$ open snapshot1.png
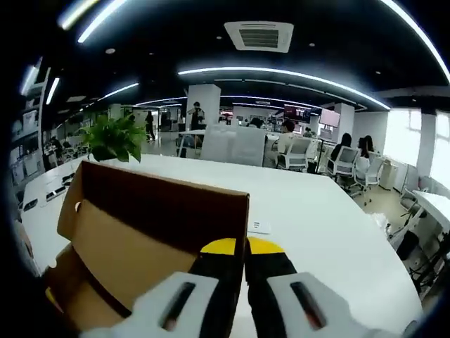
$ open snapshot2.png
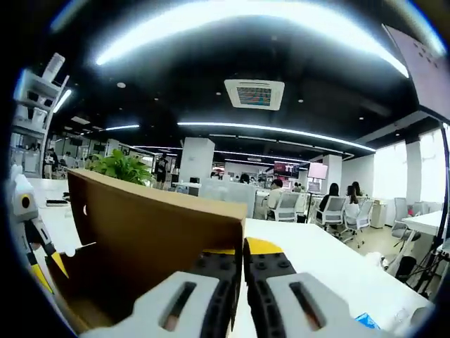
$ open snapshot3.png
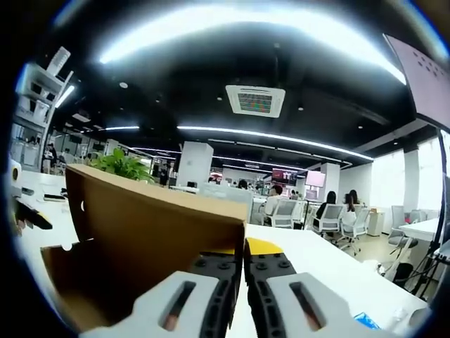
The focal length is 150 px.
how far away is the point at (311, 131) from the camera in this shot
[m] 3.44 meters
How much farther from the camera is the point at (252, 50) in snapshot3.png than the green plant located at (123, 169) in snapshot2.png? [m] 0.94 meters
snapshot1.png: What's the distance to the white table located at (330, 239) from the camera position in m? 0.33 meters
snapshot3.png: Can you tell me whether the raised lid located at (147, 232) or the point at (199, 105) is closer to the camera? The raised lid located at (147, 232)
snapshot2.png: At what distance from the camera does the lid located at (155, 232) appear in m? 0.12 meters
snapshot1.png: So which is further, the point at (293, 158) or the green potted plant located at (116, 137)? The point at (293, 158)
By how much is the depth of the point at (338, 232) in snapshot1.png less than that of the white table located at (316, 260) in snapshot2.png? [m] 0.06 meters
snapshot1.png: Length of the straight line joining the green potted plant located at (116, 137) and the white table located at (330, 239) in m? 0.86 meters
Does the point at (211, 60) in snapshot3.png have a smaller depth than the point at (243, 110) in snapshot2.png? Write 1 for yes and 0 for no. 1
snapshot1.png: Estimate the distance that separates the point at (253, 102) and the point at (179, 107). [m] 2.82 meters
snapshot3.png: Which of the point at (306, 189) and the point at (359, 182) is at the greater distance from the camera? The point at (359, 182)
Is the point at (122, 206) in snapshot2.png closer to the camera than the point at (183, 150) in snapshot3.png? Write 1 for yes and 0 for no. 1
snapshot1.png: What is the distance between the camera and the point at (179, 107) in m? 4.92 meters
